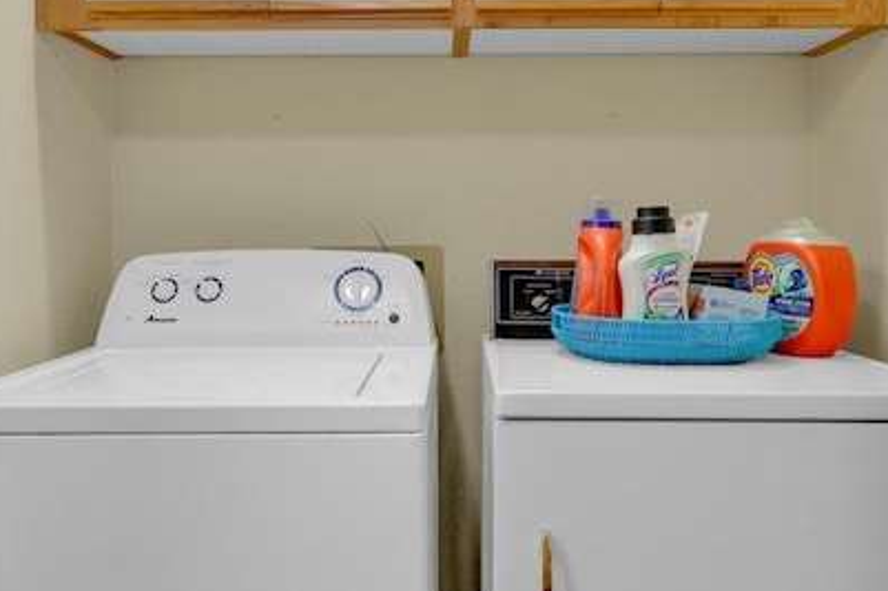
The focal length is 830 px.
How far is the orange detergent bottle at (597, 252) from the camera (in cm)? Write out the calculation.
Edge pixels: (599, 199), (595, 316)
Real size ≈ 21.1 cm
Apparent size = sqrt((599 - 595)^2 + (316 - 199)^2) = 117 px
Depth = focal length * real size / apparent size = 830 * 21.1 / 117 = 149.7 cm
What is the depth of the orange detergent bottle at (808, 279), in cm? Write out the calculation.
Edge pixels: (800, 217), (800, 357)
Real size ≈ 24.6 cm
Apparent size = 357 - 217 = 140 px
Depth = focal length * real size / apparent size = 830 * 24.6 / 140 = 145.8 cm
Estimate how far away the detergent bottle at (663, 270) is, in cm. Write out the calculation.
Edge pixels: (668, 207), (643, 320)
Real size ≈ 19.7 cm
Apparent size = sqrt((668 - 643)^2 + (320 - 207)^2) = 116 px
Depth = focal length * real size / apparent size = 830 * 19.7 / 116 = 141.0 cm
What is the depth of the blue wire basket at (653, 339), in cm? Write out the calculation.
Edge pixels: (551, 329), (782, 340)
Real size ≈ 37.0 cm
Apparent size = sqrt((782 - 551)^2 + (340 - 329)^2) = 231 px
Depth = focal length * real size / apparent size = 830 * 37.0 / 231 = 132.9 cm
